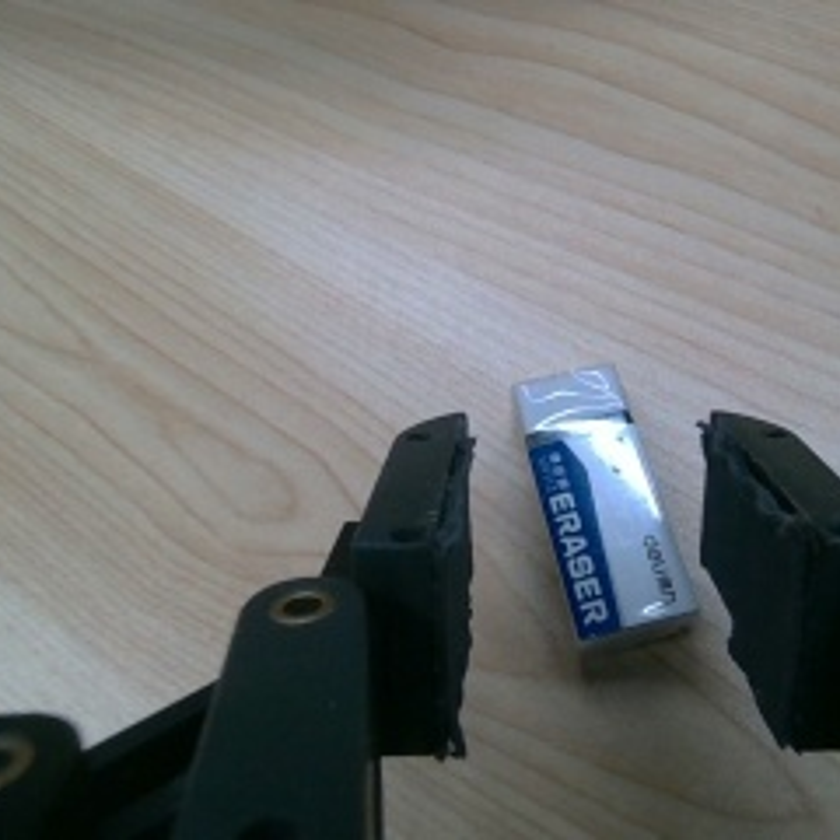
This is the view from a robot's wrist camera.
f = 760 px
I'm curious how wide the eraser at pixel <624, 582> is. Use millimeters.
17
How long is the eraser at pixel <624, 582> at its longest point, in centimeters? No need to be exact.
4
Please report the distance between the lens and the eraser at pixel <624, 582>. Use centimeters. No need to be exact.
11
